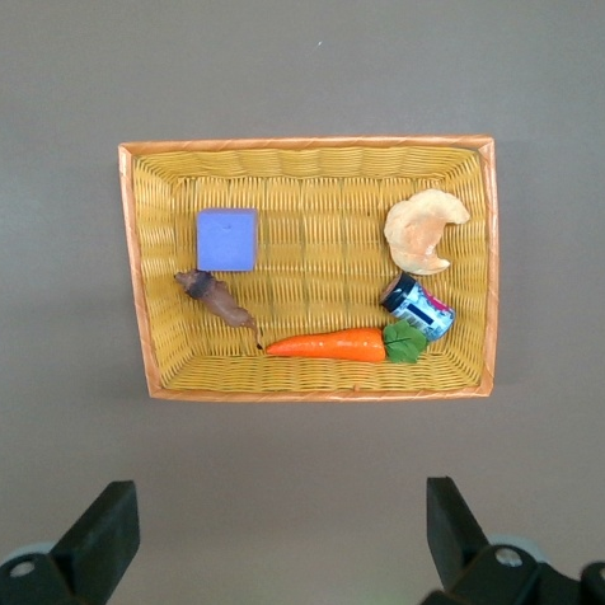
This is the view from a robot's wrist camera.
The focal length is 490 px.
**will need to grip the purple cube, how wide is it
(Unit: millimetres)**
63 mm

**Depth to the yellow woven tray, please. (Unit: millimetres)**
565 mm

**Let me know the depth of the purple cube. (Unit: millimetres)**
523 mm

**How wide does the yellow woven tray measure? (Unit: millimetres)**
386 mm

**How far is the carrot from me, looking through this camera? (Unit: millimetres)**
569 mm

